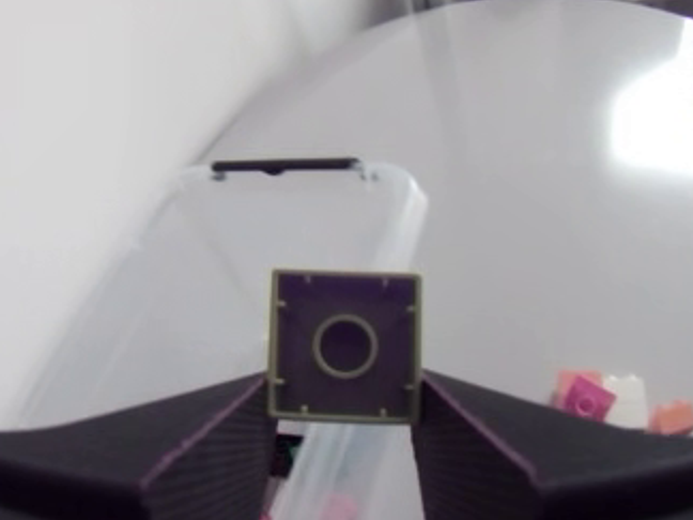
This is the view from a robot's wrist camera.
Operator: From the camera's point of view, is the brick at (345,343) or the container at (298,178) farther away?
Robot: The container
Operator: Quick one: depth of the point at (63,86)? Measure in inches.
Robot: ~18.6 inches
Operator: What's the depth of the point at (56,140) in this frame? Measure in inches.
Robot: ~19.0 inches
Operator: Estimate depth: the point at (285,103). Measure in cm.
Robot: ~73.5 centimeters
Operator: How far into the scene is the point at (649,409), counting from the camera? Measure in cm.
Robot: ~30.0 centimeters
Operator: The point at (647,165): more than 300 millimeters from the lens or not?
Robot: Yes
